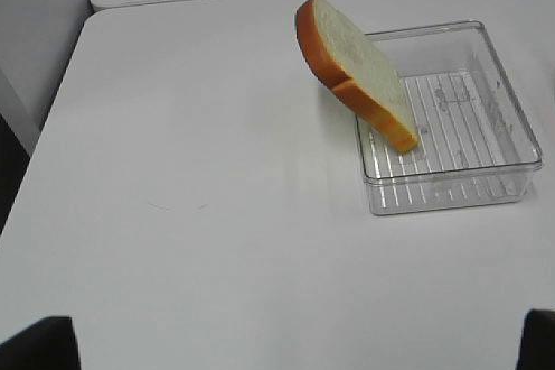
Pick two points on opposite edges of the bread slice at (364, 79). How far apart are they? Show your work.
True size ≈ 14.4 cm
Opposite edges: (297, 12), (418, 133)
Size in the image = sqrt((418 - 297)^2 + (133 - 12)^2) = 171 px
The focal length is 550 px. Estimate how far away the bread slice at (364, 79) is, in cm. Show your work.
Depth = focal length * true size / size in the image = 550 * 14.4 / 171 = 46.3 cm
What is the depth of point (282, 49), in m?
0.606
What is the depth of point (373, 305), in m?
0.396
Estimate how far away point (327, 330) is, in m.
0.387
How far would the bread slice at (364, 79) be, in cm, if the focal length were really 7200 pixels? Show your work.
Depth = focal length * true size / size in the image = 7200 * 14.4 / 171 = 606.3 cm
